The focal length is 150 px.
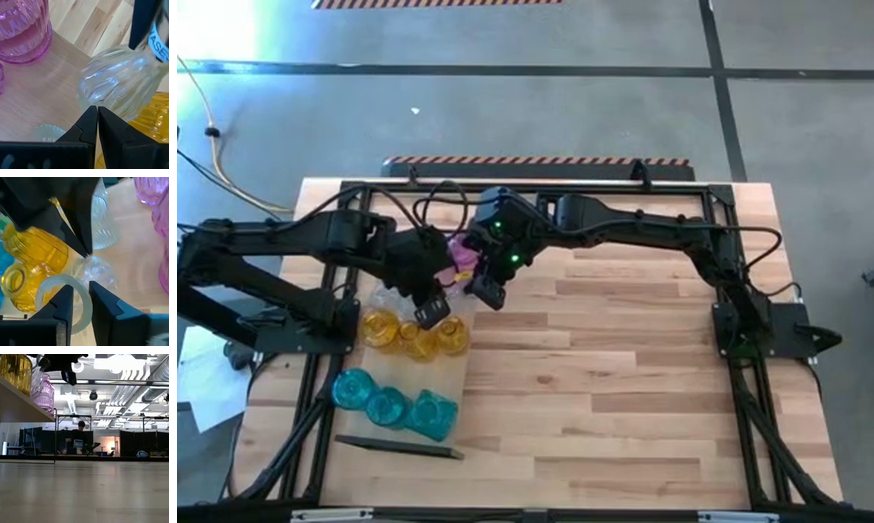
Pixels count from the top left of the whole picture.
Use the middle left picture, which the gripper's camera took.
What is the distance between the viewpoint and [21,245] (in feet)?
0.520

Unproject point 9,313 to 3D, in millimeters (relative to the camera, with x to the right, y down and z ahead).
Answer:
(-140, 97, 266)

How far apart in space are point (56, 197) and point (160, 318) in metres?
0.093

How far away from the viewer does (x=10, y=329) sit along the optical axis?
0.033 meters

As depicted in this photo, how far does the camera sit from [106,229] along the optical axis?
0.698 feet

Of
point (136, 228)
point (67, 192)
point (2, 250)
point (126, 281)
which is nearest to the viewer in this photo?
point (67, 192)

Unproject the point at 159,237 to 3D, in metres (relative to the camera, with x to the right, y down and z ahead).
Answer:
(0.098, -0.032, 0.215)

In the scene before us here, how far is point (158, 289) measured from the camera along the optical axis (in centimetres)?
19.2

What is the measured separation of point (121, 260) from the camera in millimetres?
223

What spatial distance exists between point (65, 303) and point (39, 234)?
11.2cm

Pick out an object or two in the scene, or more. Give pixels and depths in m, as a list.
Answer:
- yellow vases (38, 257): 0.162 m

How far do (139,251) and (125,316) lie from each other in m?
0.169

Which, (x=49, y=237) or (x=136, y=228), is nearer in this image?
(x=49, y=237)

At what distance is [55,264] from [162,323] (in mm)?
139

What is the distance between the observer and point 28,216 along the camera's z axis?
0.327 ft

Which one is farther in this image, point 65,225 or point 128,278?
point 128,278

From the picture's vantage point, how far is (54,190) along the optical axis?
9.5 cm

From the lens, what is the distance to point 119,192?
0.879 feet
